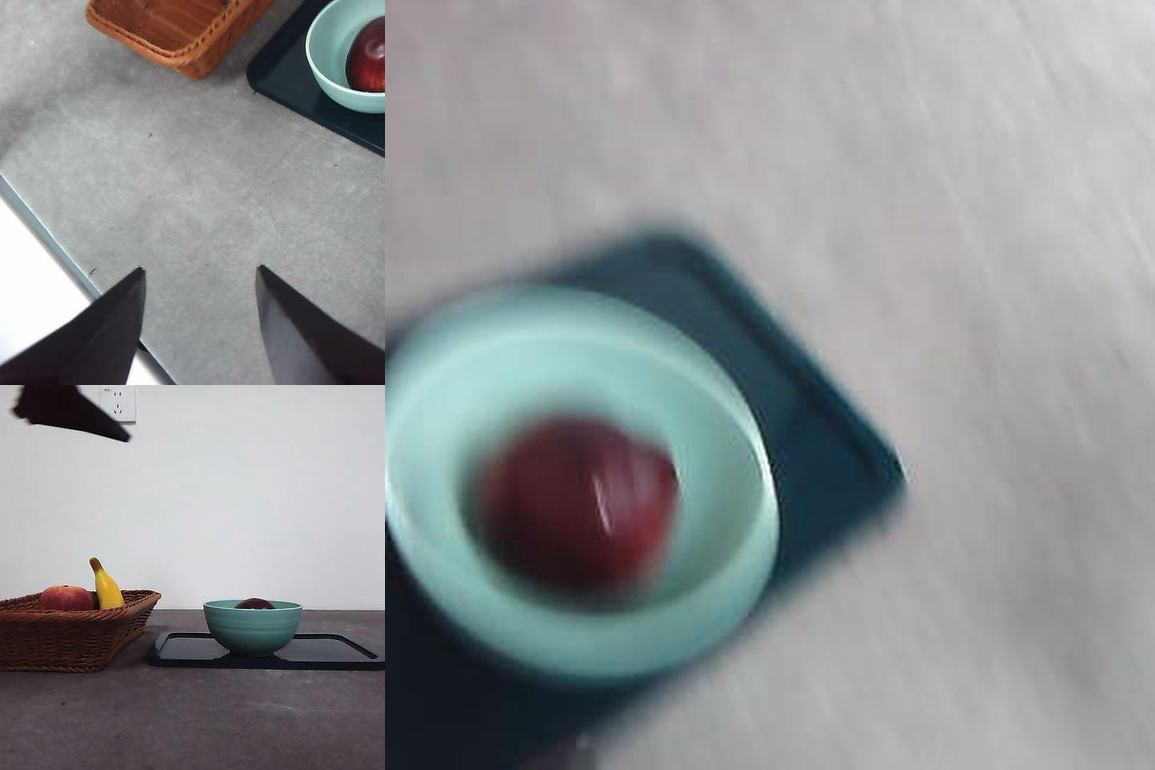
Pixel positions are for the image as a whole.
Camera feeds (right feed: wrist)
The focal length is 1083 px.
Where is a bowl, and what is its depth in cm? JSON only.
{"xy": [443, 436], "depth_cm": 35.5}
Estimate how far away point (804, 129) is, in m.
0.566
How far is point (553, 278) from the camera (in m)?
0.448
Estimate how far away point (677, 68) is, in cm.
54.8
